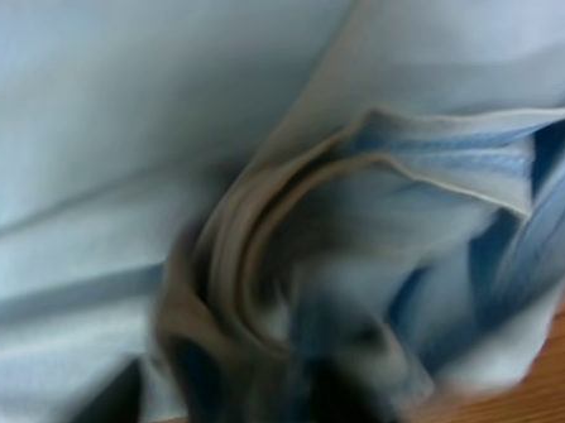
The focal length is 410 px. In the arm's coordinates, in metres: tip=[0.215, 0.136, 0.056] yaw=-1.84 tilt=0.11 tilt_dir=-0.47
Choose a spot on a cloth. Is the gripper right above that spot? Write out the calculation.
Cloth: pixel (47, 125)
Where the gripper would land: (222, 296)
Error right in the image ≈ -0.057 m
Error up in the image ≈ 0.052 m
Image right, in the arm's axes = (cos(yaw), sin(yaw)) = (cos(-1.84), sin(-1.84)) = (-0.266, -0.964)
Image up, in the arm's axes = (-sin(yaw), cos(yaw)) = (0.964, -0.266)
Move = error right × image right + error up × image up = -0.057 × (-0.266, -0.964) + 0.052 × (0.964, -0.266) = (0.065, 0.041) m
Target = tip + move = (0.215, 0.136) + (0.065, 0.041) = (0.280, 0.177) m
Distance to move = √(0.065² + 0.041²) = 0.077 m
Lined up (within 0.02 m)? 0.077 ≥ 0.02, so no
